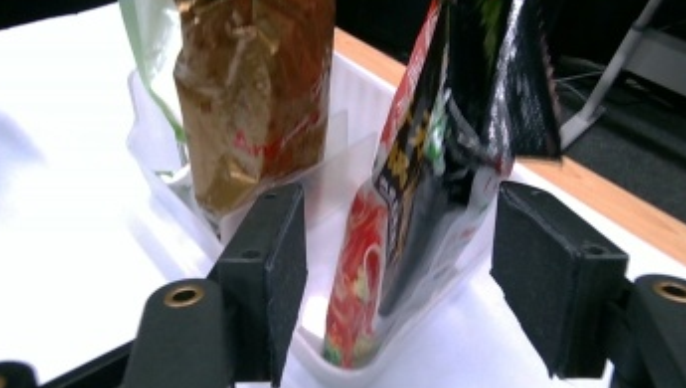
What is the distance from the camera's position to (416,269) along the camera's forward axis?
0.145 metres

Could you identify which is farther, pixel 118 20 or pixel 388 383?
pixel 118 20

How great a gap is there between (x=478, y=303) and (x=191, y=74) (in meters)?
0.223

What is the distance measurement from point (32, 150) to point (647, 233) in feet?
1.697

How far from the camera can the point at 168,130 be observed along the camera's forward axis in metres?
0.301

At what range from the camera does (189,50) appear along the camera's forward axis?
0.171 m

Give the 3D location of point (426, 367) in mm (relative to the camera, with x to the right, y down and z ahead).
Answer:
(50, 103, 256)

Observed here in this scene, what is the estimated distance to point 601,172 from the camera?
4.645 ft

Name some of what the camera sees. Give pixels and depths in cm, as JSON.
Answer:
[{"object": "gold-brown bag", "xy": [251, 74], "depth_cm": 19.2}, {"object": "red-black bag", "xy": [430, 174], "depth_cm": 12.4}]

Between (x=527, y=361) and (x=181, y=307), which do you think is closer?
(x=181, y=307)

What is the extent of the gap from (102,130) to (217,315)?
1.188ft

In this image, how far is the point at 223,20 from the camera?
0.170 meters

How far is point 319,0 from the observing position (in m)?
0.194

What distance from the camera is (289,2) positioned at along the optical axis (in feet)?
0.598

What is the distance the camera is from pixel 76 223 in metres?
0.305

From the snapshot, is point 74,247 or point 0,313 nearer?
point 0,313

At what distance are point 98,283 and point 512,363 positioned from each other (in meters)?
0.260

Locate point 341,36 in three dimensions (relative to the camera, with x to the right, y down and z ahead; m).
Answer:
(-0.002, -0.201, 0.549)
